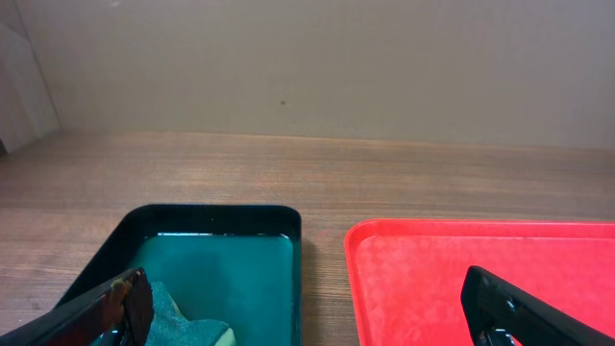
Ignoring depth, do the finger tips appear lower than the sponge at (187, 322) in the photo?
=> No.
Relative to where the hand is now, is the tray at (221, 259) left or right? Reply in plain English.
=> To center on the tray at (221, 259), the arm must translate left.
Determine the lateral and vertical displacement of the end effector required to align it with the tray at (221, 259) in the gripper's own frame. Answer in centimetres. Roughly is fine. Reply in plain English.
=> In the end effector's frame, pointing the fingers straight at the tray at (221, 259) calls for a shift of 9 cm left and 15 cm down.
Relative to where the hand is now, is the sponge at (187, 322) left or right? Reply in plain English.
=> To center on the sponge at (187, 322), the arm must translate left.
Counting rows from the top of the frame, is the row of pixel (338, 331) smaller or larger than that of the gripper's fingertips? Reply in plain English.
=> The row number is larger for pixel (338, 331).
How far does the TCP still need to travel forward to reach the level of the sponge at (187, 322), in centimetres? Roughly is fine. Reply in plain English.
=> To be level with the sponge at (187, 322), the gripper must still advance 9 cm.
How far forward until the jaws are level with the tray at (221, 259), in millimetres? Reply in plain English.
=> In the pointing direction, the distance still to close between the jaws and the tray at (221, 259) is 180 mm.
